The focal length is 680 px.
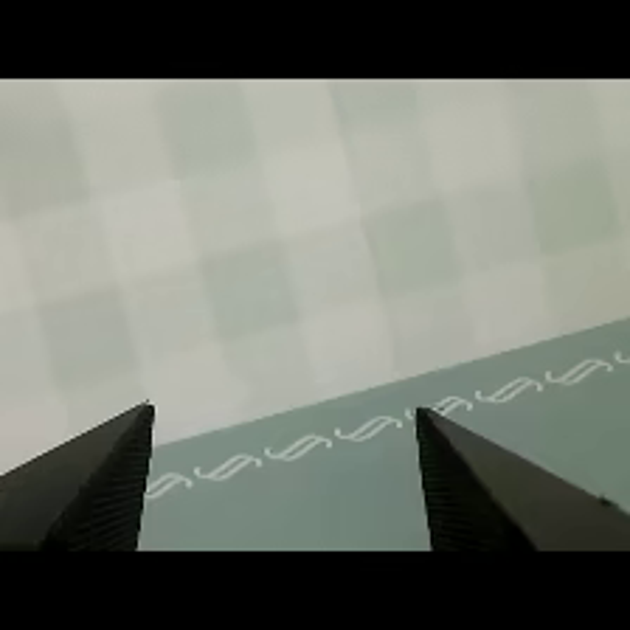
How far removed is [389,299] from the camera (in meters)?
0.32

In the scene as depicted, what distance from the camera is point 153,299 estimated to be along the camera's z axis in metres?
0.32

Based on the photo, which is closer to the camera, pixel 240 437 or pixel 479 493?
pixel 479 493

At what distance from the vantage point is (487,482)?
8.9 cm

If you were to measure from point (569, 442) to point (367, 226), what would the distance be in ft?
0.47

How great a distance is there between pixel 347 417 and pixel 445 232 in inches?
3.89

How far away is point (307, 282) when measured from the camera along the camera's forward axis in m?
0.32

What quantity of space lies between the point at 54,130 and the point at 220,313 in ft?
0.36

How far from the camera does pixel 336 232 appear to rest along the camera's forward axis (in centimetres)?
31.3

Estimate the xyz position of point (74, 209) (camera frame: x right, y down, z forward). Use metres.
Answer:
(-0.100, -0.053, 0.309)

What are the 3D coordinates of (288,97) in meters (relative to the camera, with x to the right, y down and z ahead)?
(-0.002, -0.104, 0.306)

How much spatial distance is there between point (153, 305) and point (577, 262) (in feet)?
0.66

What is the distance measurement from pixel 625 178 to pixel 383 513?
19.5cm

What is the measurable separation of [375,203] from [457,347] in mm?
78

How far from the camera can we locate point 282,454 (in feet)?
1.06

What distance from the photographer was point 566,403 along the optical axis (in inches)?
12.81

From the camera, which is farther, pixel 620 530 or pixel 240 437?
pixel 240 437

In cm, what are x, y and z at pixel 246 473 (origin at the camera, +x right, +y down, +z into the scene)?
(-2.3, 7.1, 32.3)

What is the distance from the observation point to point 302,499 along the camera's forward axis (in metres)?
0.33

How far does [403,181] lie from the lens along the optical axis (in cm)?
31.2

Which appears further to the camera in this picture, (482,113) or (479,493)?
(482,113)
